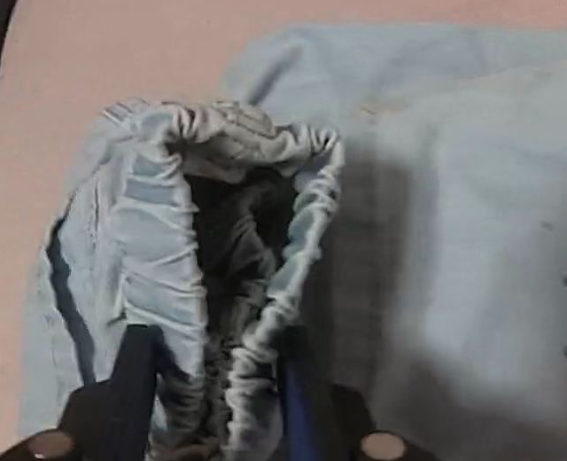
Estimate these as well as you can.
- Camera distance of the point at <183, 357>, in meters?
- 0.110 metres
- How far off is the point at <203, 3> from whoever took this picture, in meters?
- 0.283 metres
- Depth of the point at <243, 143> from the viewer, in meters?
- 0.117 metres
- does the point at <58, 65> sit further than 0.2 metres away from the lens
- yes
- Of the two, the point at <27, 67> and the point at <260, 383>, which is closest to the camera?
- the point at <260, 383>
